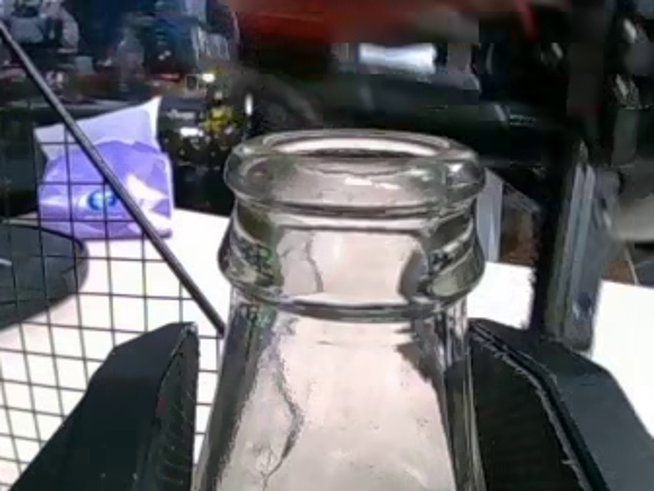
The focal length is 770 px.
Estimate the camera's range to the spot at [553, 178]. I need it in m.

Around 0.152 m.

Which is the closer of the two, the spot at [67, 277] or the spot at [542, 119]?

The spot at [542, 119] is in front.

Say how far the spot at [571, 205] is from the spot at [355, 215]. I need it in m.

It's about 0.079 m.

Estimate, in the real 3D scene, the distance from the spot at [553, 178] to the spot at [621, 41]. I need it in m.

I get 0.027 m.

